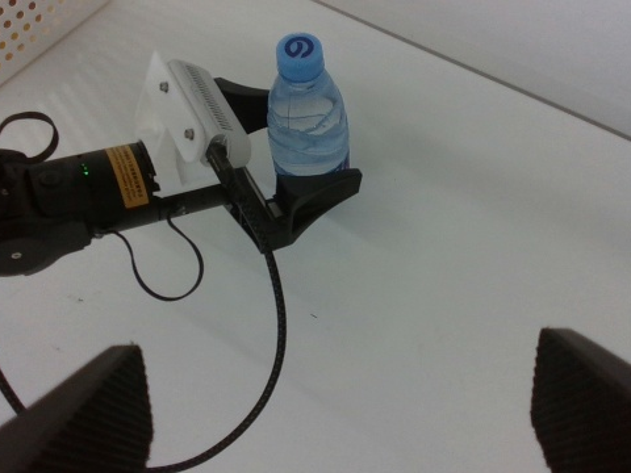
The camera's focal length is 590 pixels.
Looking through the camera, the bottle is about 18 in away.
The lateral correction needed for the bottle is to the left.
